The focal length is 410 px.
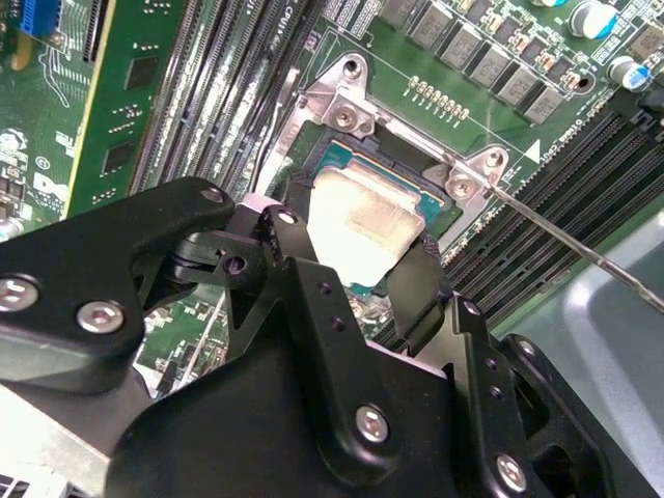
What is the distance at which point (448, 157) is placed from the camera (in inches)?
5.23

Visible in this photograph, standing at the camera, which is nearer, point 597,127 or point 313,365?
point 313,365

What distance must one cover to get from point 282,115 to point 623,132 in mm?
108

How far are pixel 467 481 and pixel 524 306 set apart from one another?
0.411 feet

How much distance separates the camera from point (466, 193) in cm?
13.9

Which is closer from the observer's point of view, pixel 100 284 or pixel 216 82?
pixel 100 284

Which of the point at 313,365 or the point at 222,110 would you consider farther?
the point at 222,110

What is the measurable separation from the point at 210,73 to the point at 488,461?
0.408 feet

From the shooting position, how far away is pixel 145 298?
0.089 metres

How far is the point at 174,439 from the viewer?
53 mm

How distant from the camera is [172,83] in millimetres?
129

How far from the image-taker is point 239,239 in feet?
0.325

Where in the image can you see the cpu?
(363, 223)

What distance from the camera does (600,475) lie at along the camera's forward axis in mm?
80

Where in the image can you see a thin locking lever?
[541, 221]

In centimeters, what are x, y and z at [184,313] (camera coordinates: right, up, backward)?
(-7.0, -3.2, -19.7)

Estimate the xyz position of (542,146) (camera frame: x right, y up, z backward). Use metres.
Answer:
(0.070, 0.033, -0.135)

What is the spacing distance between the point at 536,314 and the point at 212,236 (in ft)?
0.474

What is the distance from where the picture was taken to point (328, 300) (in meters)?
0.081
